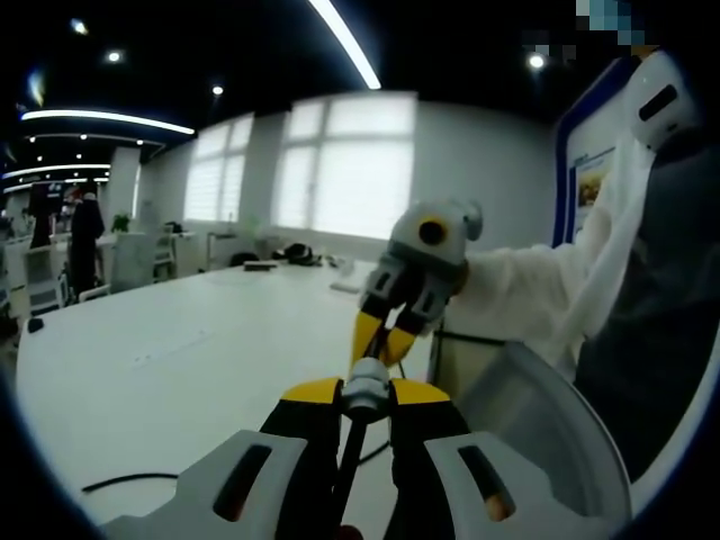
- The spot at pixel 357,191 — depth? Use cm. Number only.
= 244.1
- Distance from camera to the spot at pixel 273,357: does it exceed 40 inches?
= no
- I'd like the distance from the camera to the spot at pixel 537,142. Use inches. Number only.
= 70.1
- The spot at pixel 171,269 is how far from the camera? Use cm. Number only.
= 248.2
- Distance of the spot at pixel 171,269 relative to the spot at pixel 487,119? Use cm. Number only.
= 430.2
